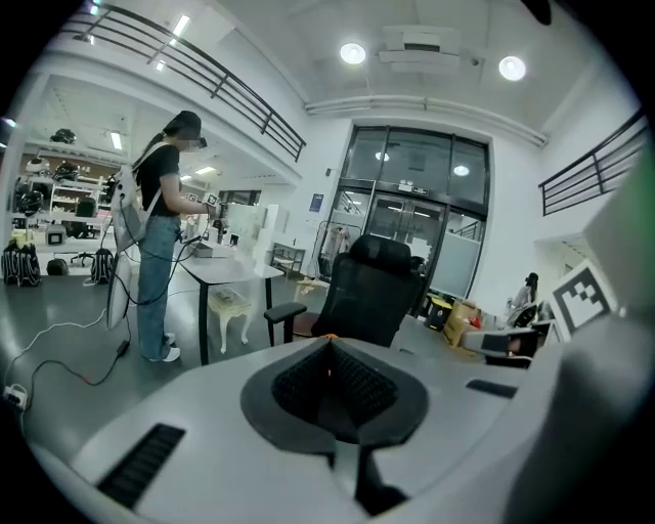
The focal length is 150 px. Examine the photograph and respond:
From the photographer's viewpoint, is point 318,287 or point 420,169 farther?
point 420,169

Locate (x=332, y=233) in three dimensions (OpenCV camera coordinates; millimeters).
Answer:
(141, -605, 3392)

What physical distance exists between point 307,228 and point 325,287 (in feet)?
8.58

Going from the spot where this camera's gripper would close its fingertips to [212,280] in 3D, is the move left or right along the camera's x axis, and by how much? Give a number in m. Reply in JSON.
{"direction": "left", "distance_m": 0.566}

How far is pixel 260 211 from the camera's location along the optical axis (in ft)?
12.58

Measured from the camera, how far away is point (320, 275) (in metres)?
3.64

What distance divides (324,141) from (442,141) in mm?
3022

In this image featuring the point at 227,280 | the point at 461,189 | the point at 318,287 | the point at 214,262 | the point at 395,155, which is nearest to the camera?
the point at 227,280

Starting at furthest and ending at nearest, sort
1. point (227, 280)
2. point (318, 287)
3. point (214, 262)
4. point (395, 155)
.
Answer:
point (395, 155)
point (318, 287)
point (214, 262)
point (227, 280)

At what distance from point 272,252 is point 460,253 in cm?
428.0

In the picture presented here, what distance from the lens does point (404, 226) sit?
10.111 ft

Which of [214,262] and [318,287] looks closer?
[214,262]

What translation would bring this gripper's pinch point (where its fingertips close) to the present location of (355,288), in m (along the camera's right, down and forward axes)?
(0.164, 0.103, 0.764)

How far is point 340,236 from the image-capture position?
3.27 metres

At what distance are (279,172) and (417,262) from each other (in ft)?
11.16

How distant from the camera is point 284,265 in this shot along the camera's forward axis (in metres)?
3.54

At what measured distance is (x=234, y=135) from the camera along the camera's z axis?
1.99 m

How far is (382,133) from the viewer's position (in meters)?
3.29

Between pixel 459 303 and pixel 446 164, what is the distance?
305.2 cm

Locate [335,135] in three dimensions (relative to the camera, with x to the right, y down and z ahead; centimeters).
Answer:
(25.1, -333.1, 343.0)

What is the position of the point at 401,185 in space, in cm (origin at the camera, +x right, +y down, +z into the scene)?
(166.9, -165.8, 300.1)

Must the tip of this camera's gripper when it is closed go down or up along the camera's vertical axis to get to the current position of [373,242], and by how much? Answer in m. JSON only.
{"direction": "up", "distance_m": 0.164}

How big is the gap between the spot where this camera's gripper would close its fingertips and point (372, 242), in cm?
82.1

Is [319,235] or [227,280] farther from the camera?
[319,235]

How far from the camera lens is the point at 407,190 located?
2.95m

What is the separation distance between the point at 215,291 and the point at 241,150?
8.751ft

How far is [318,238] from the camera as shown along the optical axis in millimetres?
3613
